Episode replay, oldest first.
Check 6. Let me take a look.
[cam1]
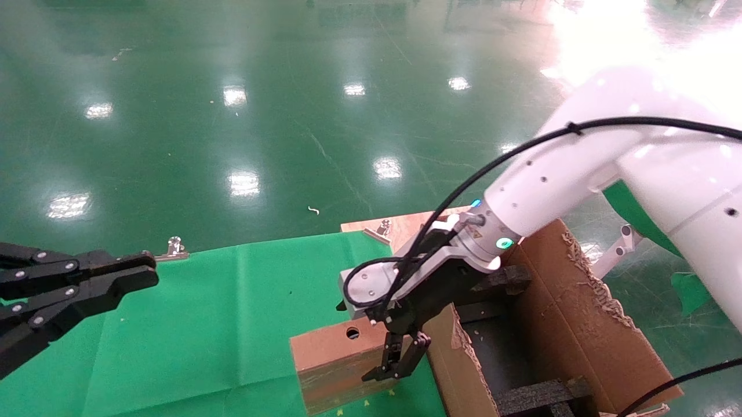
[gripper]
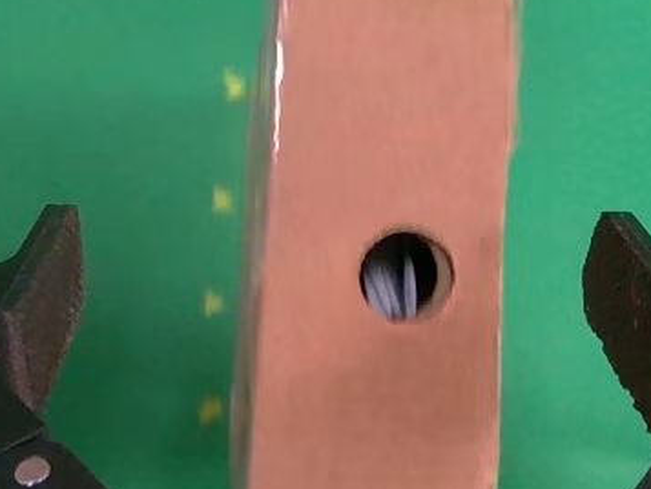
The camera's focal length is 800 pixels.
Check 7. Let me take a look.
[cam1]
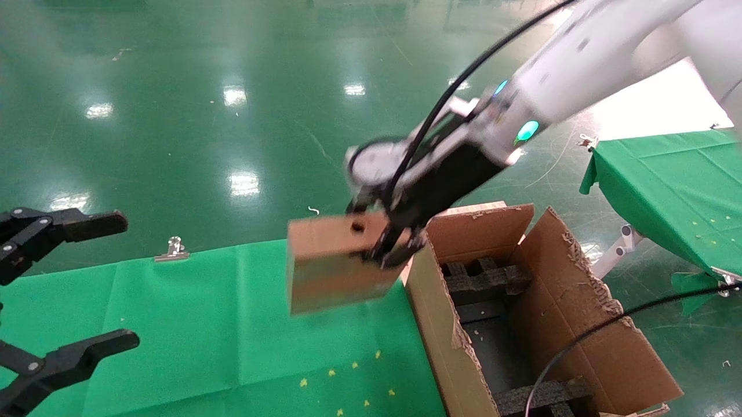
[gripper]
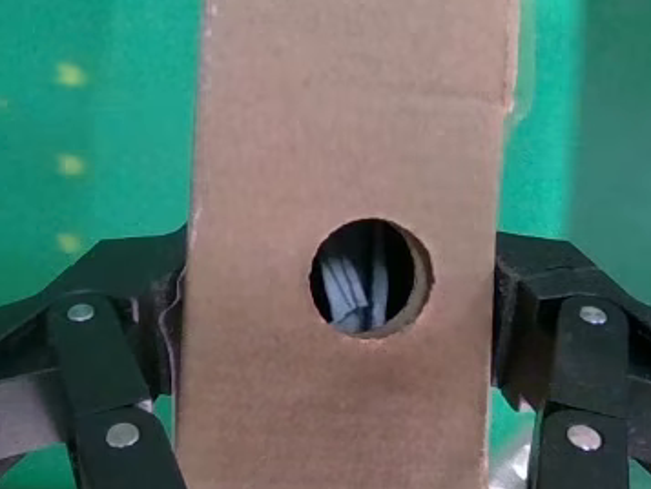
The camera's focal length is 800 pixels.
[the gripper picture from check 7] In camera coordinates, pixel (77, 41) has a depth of 480mm.
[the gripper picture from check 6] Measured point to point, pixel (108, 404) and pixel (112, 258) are 73mm apart.
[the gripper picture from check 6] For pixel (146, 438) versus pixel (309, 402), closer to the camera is pixel (309, 402).
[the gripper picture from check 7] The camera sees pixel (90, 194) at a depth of 480mm.
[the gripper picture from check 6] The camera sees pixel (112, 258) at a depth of 400mm.
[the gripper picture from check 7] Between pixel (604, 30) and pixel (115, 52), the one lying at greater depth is pixel (604, 30).
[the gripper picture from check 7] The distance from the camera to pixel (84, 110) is 480mm.
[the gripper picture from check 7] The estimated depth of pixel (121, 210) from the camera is 484mm.
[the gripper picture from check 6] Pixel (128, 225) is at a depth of 401mm.
